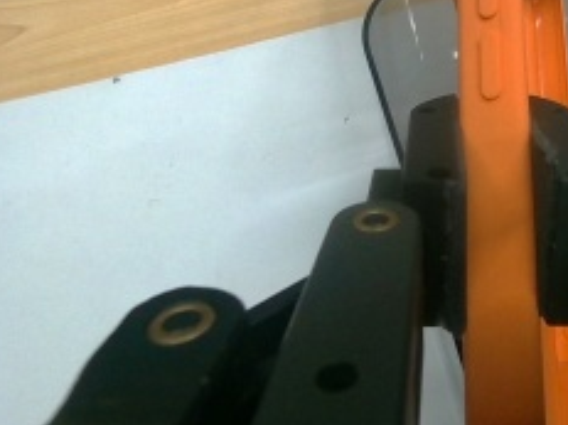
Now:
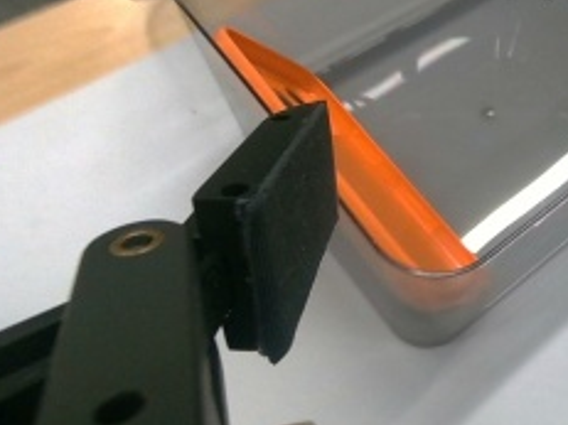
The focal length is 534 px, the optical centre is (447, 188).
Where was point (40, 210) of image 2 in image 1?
[162, 187]
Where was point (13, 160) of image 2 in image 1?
[151, 117]
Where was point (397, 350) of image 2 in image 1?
out of view
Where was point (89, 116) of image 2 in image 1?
[238, 87]
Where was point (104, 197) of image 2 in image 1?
[228, 196]
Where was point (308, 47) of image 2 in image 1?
hidden
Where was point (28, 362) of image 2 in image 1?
on the gripper
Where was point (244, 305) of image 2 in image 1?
on the gripper
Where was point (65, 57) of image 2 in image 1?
out of view
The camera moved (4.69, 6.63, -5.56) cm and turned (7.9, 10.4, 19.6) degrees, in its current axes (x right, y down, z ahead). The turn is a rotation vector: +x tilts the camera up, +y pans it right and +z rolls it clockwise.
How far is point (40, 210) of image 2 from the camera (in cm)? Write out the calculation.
In image 1: (162, 187)
Lens distortion: small
With the camera's turn undone = (162, 187) rotated by (-7.9, -10.4, -19.6) degrees = (48, 393)
Disparity in y = 393 - 210 = 183 px
Pixels from centre = 393 - 188 = 205 px
Depth = (focal length * move down - pixels from centre * move ahead) / disparity = (534 * 6.63 - 205 * (-5.56)) / 183 = (3540.42 - (-1139.8)) / 183 = 4680.22 / 183 = 25.6 cm
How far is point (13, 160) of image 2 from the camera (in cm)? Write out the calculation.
In image 1: (151, 117)
Lens distortion: small
With the camera's turn undone = (151, 117) rotated by (-7.9, -10.4, -19.6) degrees = (13, 321)
Disparity in y = 321 - 160 = 161 px
Pixels from centre = 321 - 188 = 133 px
Depth = (focal length * move down - pixels from centre * move ahead) / disparity = (534 * 6.63 - 133 * (-5.56)) / 161 = (3540.42 - (-739.48)) / 161 = 4279.9 / 161 = 26.6 cm
